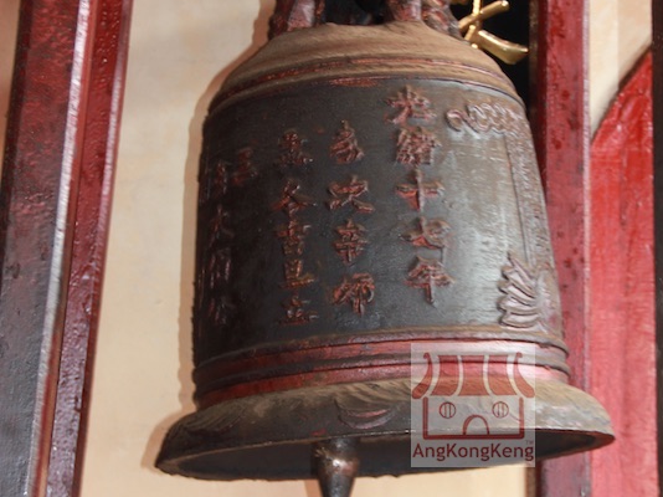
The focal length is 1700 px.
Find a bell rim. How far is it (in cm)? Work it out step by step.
Location: (353, 416)
Opposite edges: (163, 442), (606, 416)
Size in pixels = √((606 - 163)² + (442 - 416)²) = 444 px
Physical size ≈ 43.3 cm
Distance = focal length × physical size / size in pixels = 1700 × 43.3 / 444 = 165.8 cm
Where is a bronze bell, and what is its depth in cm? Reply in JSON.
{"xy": [361, 231], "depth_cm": 167.7}
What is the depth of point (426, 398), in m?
1.58
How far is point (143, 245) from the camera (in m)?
2.28
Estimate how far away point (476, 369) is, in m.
1.63
